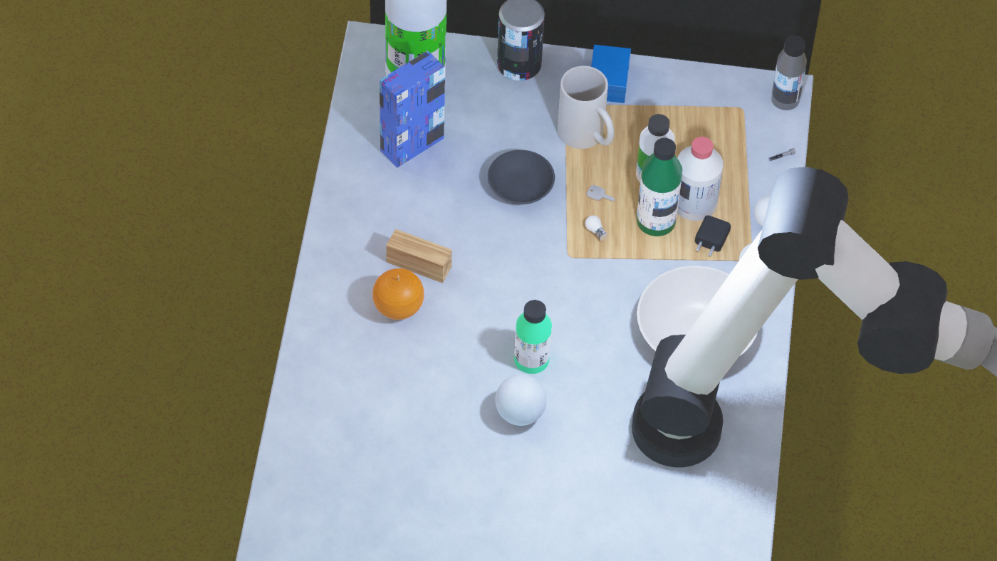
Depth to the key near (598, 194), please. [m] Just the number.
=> 4.18
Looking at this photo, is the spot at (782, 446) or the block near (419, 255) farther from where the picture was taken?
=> spot at (782, 446)
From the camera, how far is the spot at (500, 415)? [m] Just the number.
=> 3.94
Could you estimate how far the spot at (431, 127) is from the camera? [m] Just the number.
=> 4.19
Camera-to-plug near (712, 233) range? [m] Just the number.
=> 4.12
